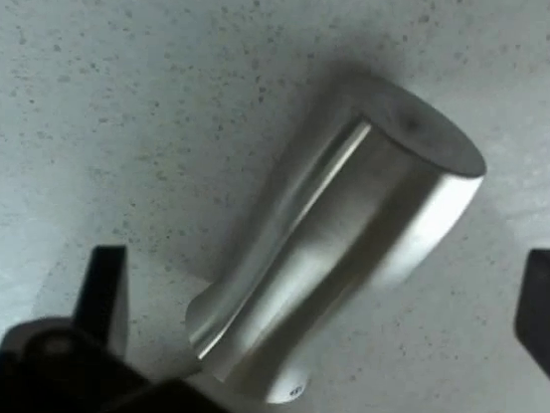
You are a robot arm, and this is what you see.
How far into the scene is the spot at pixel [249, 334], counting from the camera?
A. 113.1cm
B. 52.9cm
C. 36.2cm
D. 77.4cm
C. 36.2cm
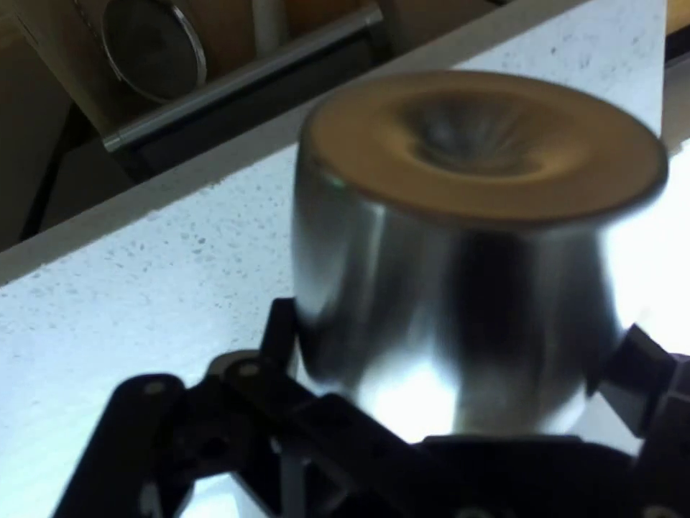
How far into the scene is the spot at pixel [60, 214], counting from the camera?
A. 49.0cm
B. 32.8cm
B. 32.8cm
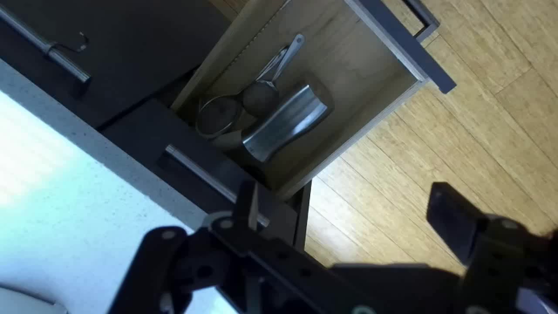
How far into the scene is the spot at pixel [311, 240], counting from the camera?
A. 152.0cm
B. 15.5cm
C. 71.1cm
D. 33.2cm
A. 152.0cm
